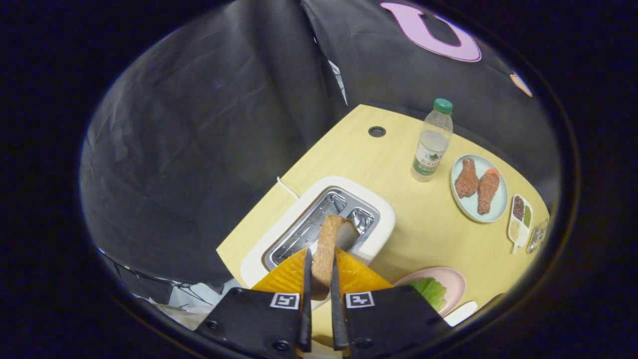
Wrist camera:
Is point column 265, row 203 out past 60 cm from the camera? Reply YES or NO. NO.
